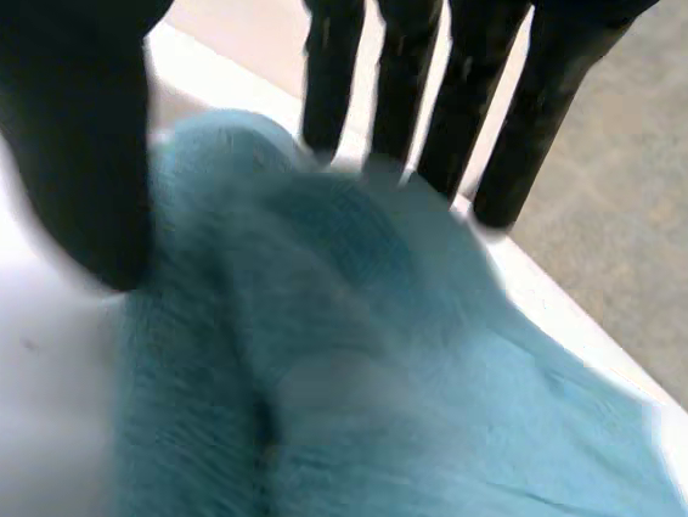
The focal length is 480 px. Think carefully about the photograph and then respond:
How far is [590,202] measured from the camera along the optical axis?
2.154 ft

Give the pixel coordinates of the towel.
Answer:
(367,392)

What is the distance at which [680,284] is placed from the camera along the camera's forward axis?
548mm

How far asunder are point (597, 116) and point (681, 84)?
0.099 m

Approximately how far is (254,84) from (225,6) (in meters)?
0.086

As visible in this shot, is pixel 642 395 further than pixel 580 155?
No

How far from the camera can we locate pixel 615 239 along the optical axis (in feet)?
2.025

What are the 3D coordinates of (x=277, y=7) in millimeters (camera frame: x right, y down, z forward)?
(-74, -278, 531)

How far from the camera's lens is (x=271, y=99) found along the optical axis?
51.9 cm

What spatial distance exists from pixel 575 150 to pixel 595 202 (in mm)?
91

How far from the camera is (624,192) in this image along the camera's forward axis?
0.625m

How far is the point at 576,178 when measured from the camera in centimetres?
68.2

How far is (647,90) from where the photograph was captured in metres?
0.643

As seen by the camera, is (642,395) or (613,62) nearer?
(642,395)

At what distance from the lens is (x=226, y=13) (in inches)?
20.29

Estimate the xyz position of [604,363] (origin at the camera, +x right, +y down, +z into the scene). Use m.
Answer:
(0.266, 0.107, 0.494)

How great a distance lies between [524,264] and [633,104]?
0.260m
